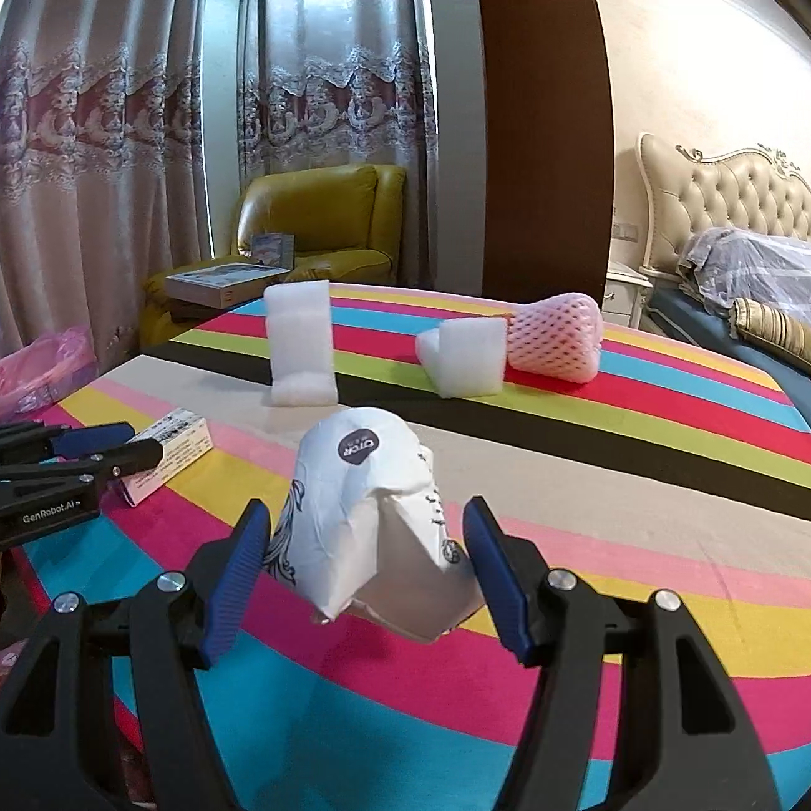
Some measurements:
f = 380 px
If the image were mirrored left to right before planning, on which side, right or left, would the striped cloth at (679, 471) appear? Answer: left
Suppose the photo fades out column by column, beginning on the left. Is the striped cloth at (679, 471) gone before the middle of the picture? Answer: no
